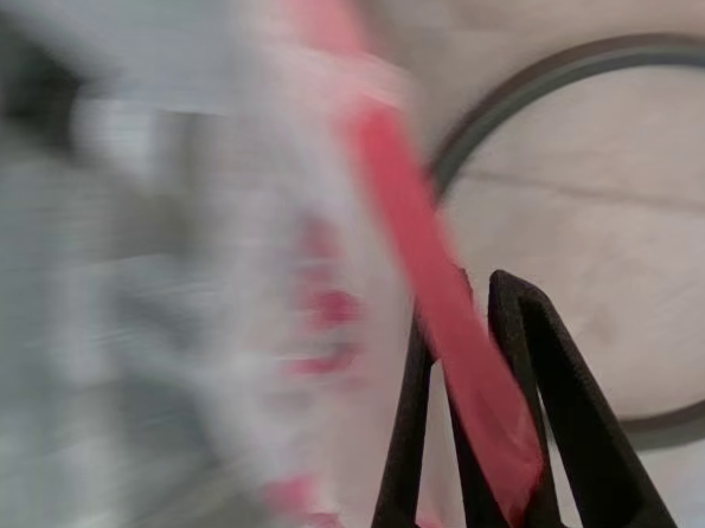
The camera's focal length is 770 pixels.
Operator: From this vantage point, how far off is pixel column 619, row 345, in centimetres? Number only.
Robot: 45.6
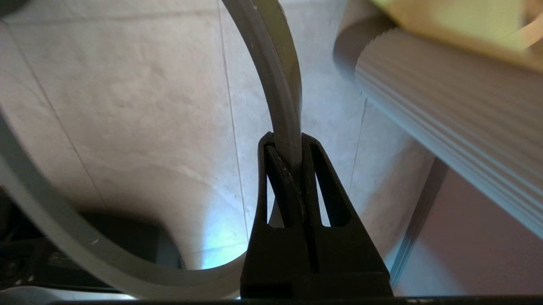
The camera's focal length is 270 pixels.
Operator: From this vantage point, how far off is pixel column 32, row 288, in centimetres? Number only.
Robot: 35.7
